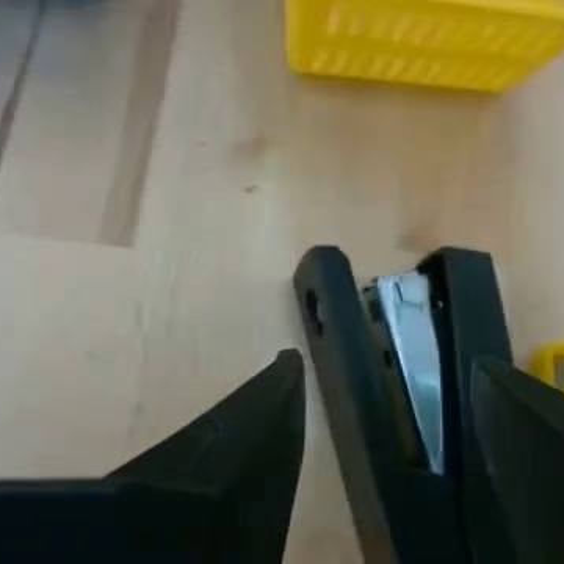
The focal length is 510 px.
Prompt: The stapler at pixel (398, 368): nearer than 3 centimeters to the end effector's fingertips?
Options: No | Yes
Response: No

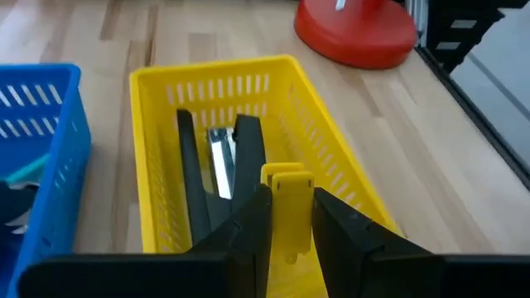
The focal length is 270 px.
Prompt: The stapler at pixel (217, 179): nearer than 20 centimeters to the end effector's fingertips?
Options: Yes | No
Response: Yes

